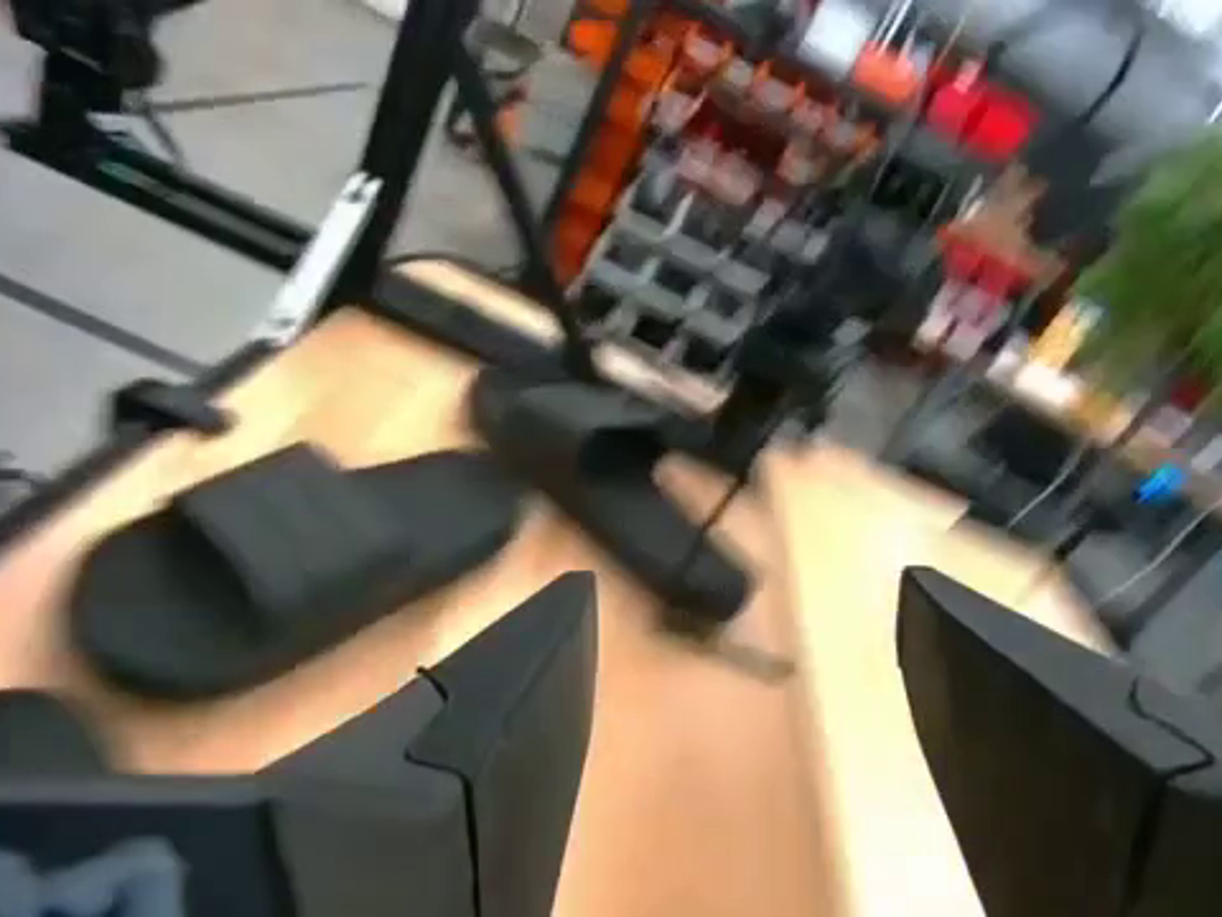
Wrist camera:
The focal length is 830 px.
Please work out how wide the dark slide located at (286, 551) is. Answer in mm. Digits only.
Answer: 92
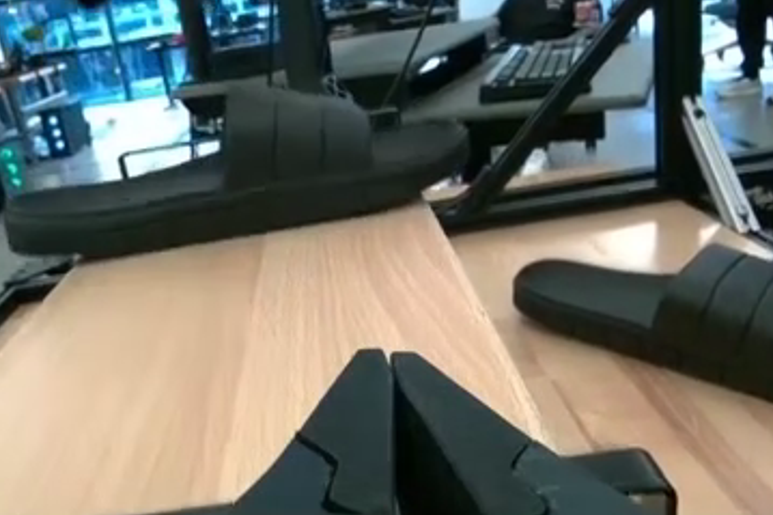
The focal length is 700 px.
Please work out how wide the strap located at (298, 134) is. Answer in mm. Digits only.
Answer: 49
